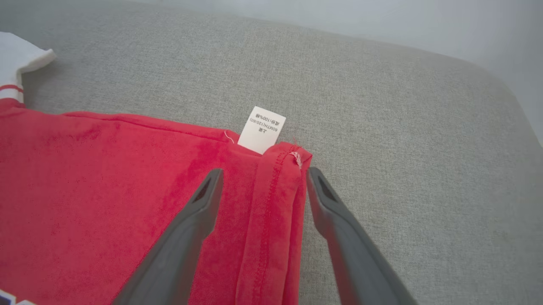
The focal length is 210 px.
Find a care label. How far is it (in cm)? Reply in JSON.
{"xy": [263, 140], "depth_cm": 15.8}
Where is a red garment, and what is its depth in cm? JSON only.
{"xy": [104, 172], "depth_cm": 14.4}
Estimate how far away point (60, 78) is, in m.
0.177
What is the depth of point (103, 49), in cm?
19.9
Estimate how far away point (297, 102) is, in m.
0.193
